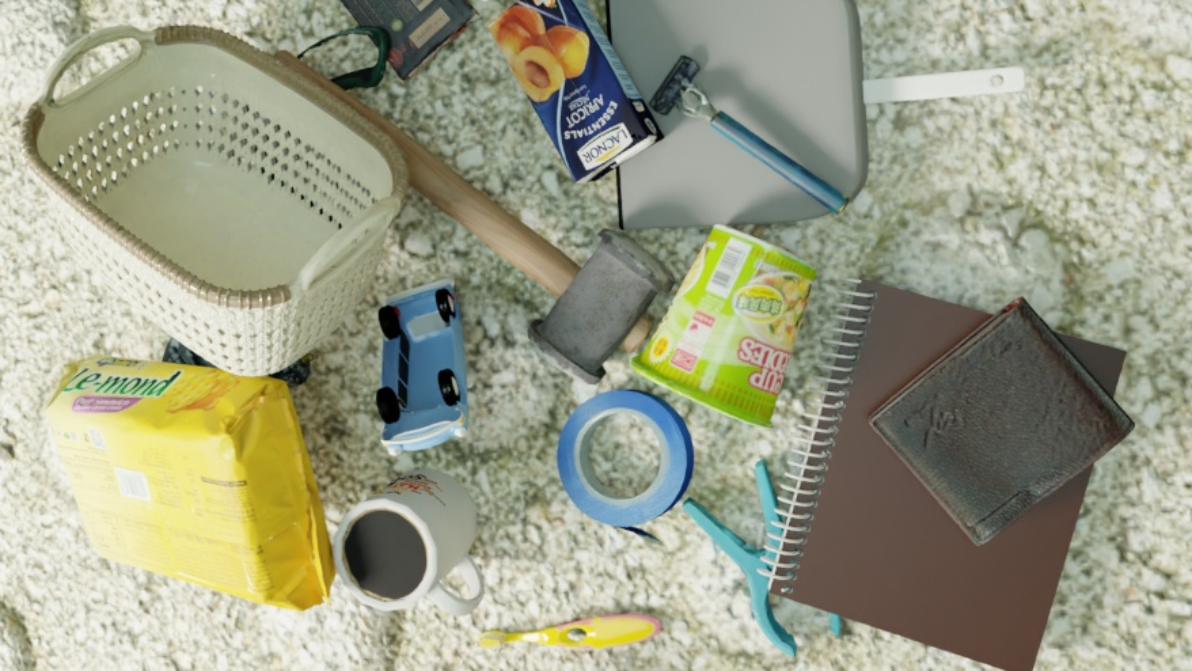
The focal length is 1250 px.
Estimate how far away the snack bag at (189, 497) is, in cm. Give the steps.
Edge pixels: (68, 482), (316, 482)
True size parallel to the image plane ≈ 17.6 cm
Size in the image = 316 − 68 = 248 px
Distance = focal length × true size ÷ size in the image = 1250 × 17.6 ÷ 248 = 88.7 cm
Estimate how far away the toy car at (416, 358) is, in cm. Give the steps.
Edge pixels: (416, 287), (425, 450)
True size parallel to the image plane ≈ 11.0 cm
Size in the image = √((425 − 416)² + (450 − 287)²) = 163 px
Distance = focal length × true size ÷ size in the image = 1250 × 11.0 ÷ 163 = 84.4 cm
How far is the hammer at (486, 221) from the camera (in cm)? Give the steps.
Edge pixels: (276, 56), (648, 335)
True size parallel to the image plane ≈ 32.3 cm
Size in the image = √((648 − 276)² + (335 − 56)²) = 465 px
Distance = focal length × true size ÷ size in the image = 1250 × 32.3 ÷ 465 = 86.8 cm
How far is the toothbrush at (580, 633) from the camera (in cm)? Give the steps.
Edge pixels: (481, 647), (662, 623)
True size parallel to the image plane ≈ 12.8 cm
Size in the image = √((662 − 481)² + (647 − 623)²) = 183 px
Distance = focal length × true size ÷ size in the image = 1250 × 12.8 ÷ 183 = 87.4 cm
